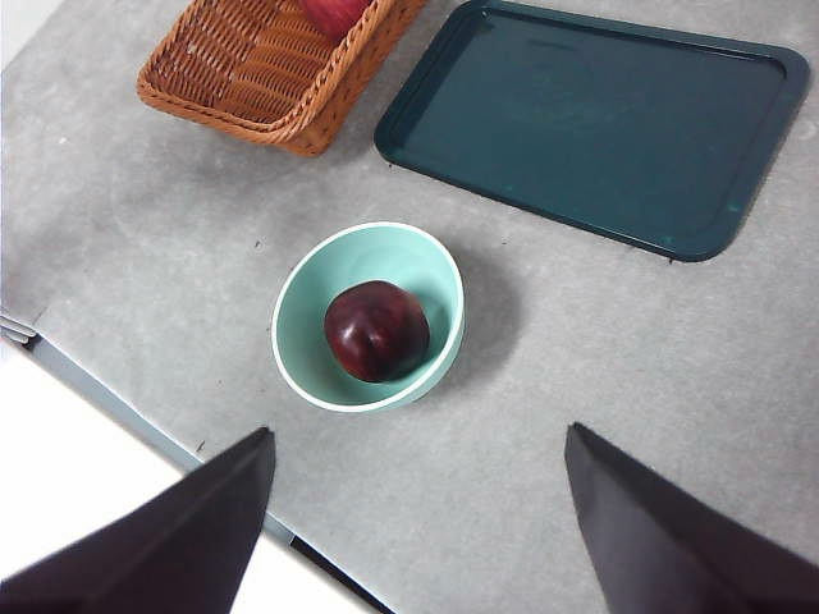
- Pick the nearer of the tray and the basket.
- the tray
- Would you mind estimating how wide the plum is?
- 6.0 cm
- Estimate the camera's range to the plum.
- 32.7 cm
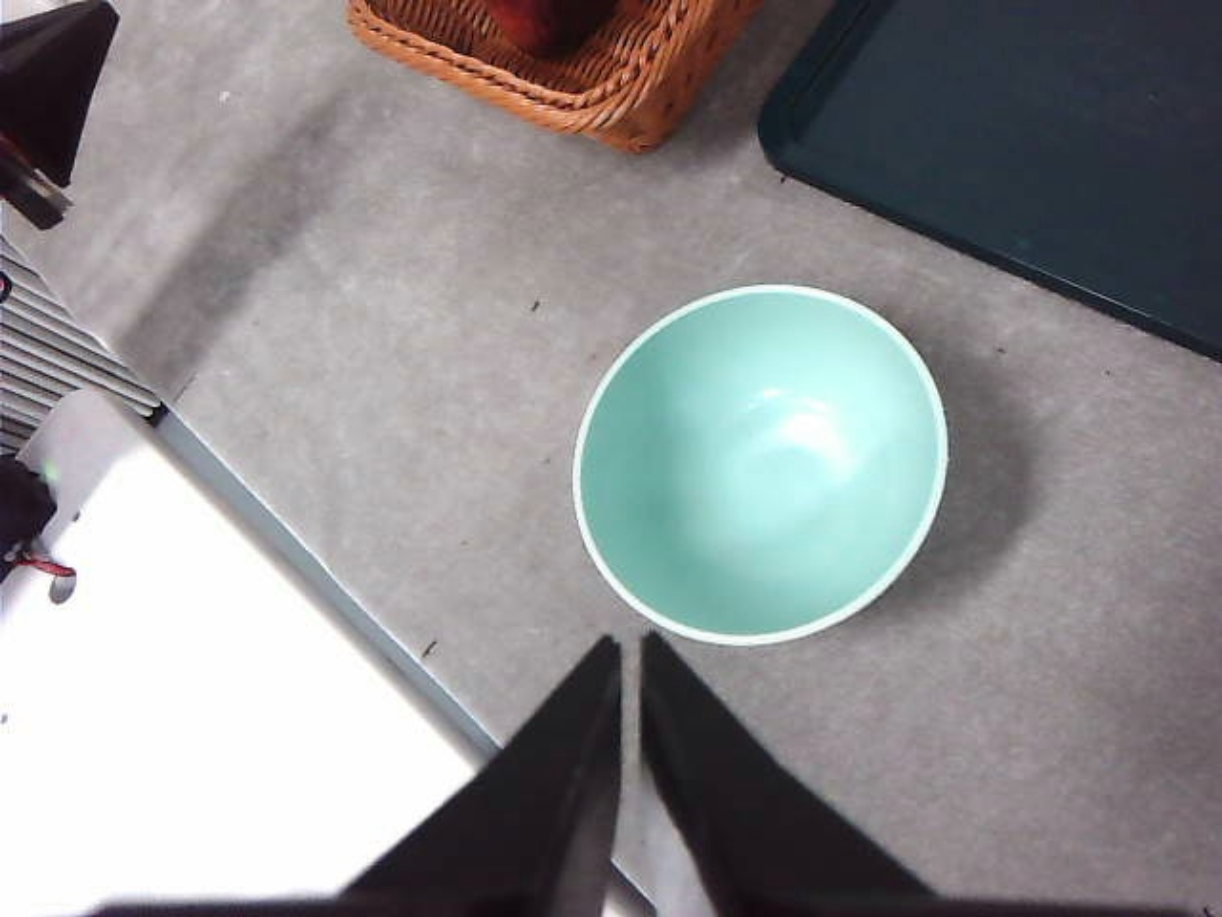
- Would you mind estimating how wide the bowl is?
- 12.1 cm
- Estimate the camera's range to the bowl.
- 32.7 cm
